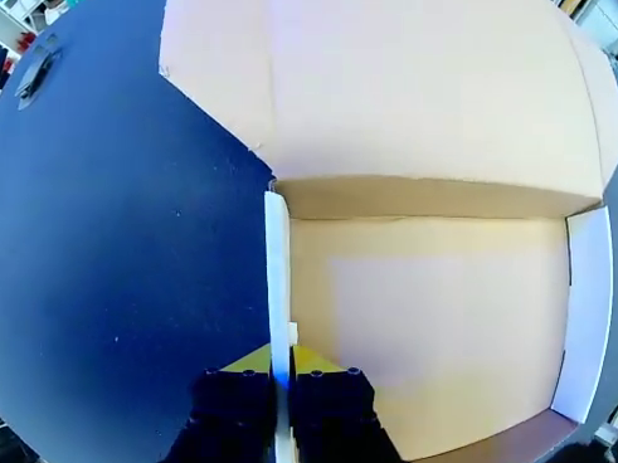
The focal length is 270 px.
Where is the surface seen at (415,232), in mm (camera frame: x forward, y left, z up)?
(114, -49, 0)

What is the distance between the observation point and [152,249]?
0.384 ft

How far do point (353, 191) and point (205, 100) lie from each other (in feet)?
0.188

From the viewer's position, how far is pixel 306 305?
111 mm

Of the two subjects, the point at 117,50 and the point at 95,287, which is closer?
the point at 95,287

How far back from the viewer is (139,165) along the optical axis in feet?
0.409

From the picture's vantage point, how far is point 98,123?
0.433 feet

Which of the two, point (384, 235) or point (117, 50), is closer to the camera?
point (384, 235)

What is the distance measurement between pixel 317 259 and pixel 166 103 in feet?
0.419

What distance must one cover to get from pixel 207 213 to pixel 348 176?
0.235 feet

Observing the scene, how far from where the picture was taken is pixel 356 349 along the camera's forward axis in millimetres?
107

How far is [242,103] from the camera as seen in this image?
7.1 centimetres

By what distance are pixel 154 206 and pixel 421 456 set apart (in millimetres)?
199

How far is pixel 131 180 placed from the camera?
12.3 cm

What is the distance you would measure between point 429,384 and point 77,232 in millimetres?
218

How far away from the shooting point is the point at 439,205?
0.102m

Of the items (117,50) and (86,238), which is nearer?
(86,238)

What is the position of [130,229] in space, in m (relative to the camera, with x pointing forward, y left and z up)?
(0.119, 0.095, 0.002)

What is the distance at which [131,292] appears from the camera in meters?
0.114

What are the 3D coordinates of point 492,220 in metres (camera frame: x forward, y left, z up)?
(0.114, -0.096, 0.007)

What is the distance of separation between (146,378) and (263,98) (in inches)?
5.62
